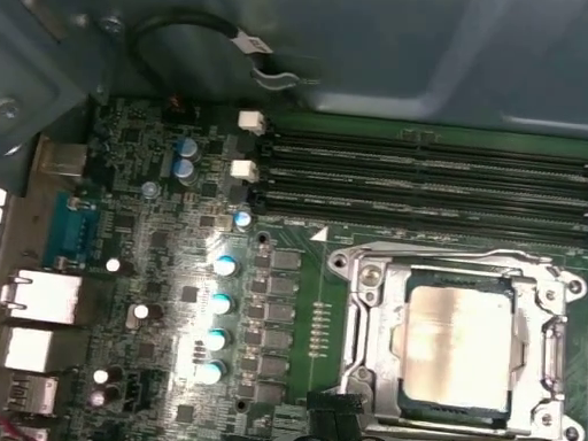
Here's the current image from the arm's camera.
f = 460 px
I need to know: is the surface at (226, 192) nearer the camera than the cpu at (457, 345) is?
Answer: No
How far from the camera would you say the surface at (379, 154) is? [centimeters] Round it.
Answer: The surface at (379, 154) sits about 19 cm away.
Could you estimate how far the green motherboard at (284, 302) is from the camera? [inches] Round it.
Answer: The green motherboard at (284, 302) sits about 7 in away.
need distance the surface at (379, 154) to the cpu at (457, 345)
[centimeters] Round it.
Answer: Approximately 8 cm.
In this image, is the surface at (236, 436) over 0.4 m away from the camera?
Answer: No
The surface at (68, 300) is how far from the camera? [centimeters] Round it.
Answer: About 16 cm.
